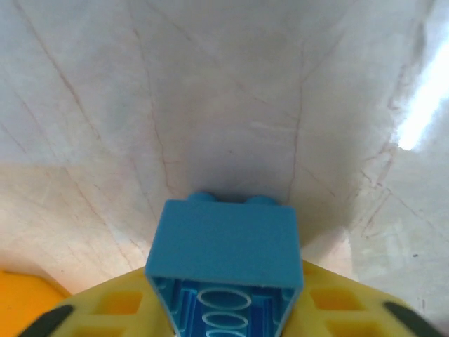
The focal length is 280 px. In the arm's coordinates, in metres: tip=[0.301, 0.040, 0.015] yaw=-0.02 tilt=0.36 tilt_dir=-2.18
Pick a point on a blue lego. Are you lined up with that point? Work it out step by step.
Blue lego: pixel (224, 246)
Where the gripper would land: (225, 273)
Error right in the picture ≈ 0.002 m
Error up in the picture ≈ 0.038 m
Picture right, in the arm's axes = (cos(yaw), sin(yaw)) = (cos(-0.02), sin(-0.02)) = (1.000, -0.020)
Picture up, in the arm's axes = (-sin(yaw), cos(yaw)) = (0.020, 1.000)
Move = error right · picture right + error up · picture up = 0.002 · (1.000, -0.020) + 0.038 · (0.020, 1.000) = (0.003, 0.038) m
New position = tip + move = (0.301, 0.040) + (0.003, 0.038) = (0.304, 0.078) m
Distance to move = √(0.003² + 0.038²) = 0.038 m
Lined up (within 0.02 m)? 0.038 ≥ 0.02, so no
